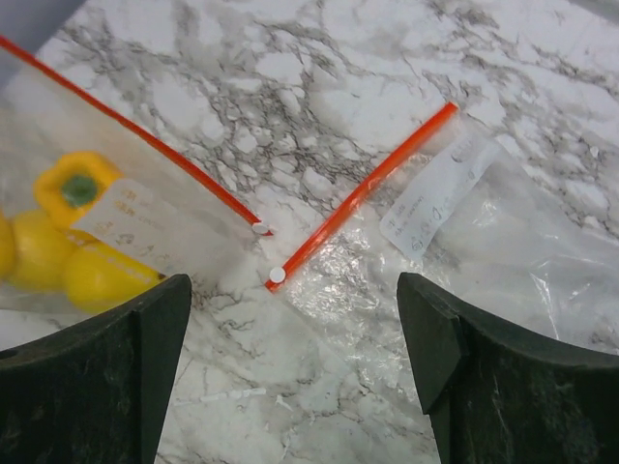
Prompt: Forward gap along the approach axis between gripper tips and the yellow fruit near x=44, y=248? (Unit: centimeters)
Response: About 11.7 cm.

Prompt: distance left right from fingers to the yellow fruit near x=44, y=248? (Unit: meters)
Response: 0.219 m left, approximately.

